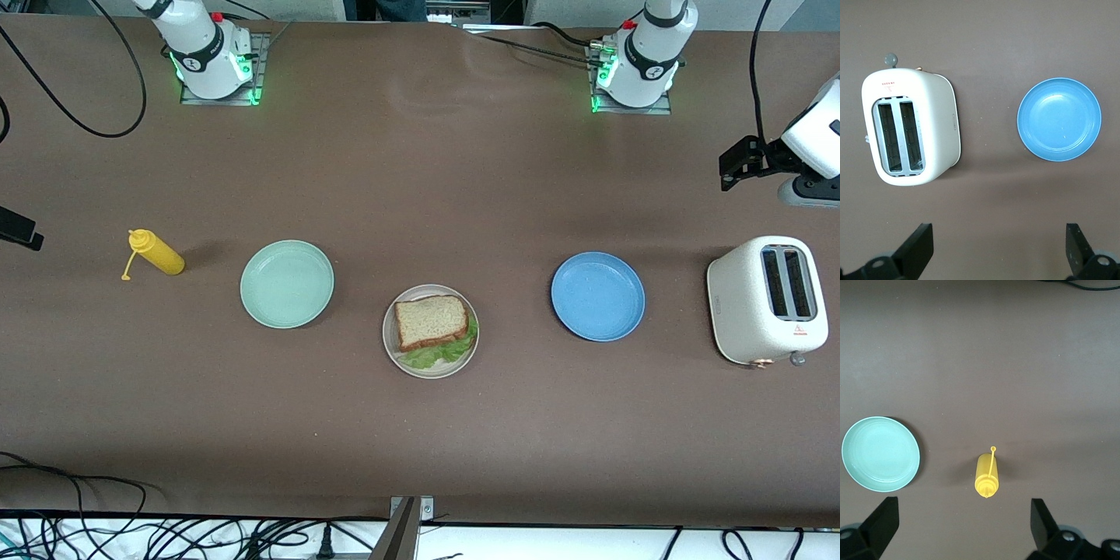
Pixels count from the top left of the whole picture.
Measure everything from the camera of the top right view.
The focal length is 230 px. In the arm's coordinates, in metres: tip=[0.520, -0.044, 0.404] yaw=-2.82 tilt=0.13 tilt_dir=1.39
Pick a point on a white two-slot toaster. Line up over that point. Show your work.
White two-slot toaster: pixel (910, 127)
Spot straight below the gripper: (1020, 135)
Offset right in the picture ≈ -0.205 m
Offset up in the picture ≈ 0.039 m
Picture right, in the arm's axes = (cos(yaw), sin(yaw)) = (cos(-2.82), sin(-2.82)) = (-0.949, -0.316)
Picture up, in the arm's axes = (-sin(yaw), cos(yaw)) = (0.316, -0.949)
Move = offset right × picture right + offset up × picture up = -0.205 × (-0.949, -0.316) + 0.039 × (0.316, -0.949) = (0.207, 0.028) m
New position = tip + move = (0.520, -0.044) + (0.207, 0.028) = (0.727, -0.016) m
Length of the move = √(0.207² + 0.028²) = 0.209 m
Already lined up (within 0.02 m)? 0.209 ≥ 0.02, so no
